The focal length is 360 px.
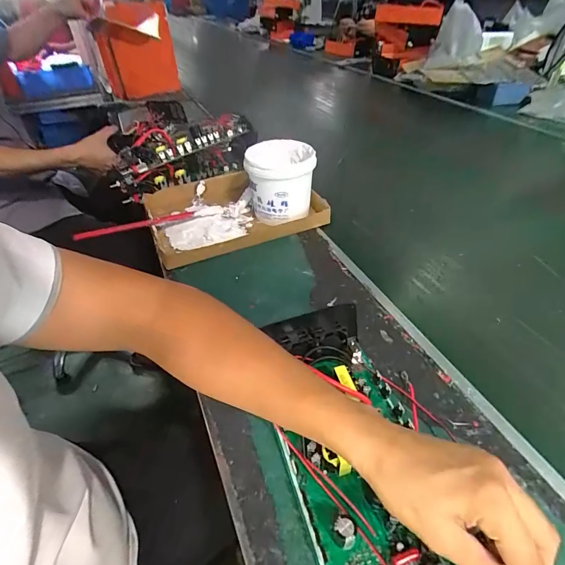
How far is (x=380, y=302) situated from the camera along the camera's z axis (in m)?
0.51

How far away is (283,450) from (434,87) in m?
1.41

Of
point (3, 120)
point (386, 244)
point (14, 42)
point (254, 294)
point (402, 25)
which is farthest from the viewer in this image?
point (386, 244)

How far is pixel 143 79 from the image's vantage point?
53.70 inches

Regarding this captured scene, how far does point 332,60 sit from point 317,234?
1.49 m

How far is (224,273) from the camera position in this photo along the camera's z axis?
57.4 centimetres

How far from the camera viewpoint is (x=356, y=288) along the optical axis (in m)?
0.53

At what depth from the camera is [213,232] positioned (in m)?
0.65

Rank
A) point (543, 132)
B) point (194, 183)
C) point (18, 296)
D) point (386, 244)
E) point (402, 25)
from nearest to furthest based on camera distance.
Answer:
point (18, 296) → point (194, 183) → point (543, 132) → point (402, 25) → point (386, 244)

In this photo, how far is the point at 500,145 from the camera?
4.143 feet

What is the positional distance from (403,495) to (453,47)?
1783 millimetres

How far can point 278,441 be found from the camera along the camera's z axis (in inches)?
14.24

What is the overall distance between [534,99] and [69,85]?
5.689 feet

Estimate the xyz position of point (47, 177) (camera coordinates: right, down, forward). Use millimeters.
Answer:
(-673, -303, 1022)

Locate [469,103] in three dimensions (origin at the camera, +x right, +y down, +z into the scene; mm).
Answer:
(618, -591, 1178)

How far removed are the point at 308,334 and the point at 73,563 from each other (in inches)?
11.52

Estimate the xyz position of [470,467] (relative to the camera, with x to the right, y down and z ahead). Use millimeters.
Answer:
(121, 119, 229)

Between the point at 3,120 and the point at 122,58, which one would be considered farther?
the point at 122,58

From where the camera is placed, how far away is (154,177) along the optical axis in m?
0.76

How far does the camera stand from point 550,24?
1.38m

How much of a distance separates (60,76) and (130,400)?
4.278 ft

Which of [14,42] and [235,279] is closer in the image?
[235,279]

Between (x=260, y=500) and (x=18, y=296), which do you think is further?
(x=260, y=500)
